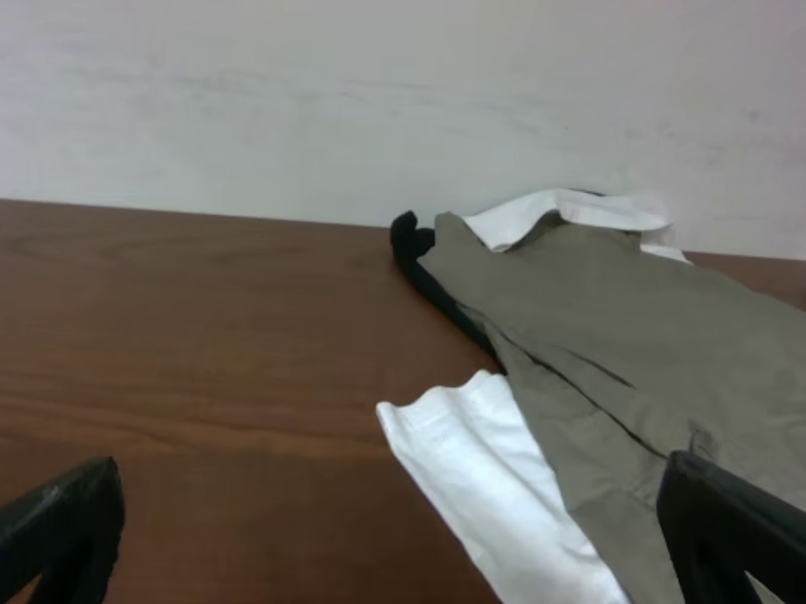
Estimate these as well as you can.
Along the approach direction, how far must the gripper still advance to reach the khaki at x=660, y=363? 10.7 inches from the fingertips.
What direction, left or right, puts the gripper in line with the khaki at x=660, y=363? Right, that's it.
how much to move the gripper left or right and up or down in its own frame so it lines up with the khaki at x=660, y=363 The gripper should go 7.8 inches to the right and 5.4 inches down.
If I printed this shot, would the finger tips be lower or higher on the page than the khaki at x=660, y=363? In the shot, the finger tips appear lower than the khaki at x=660, y=363.
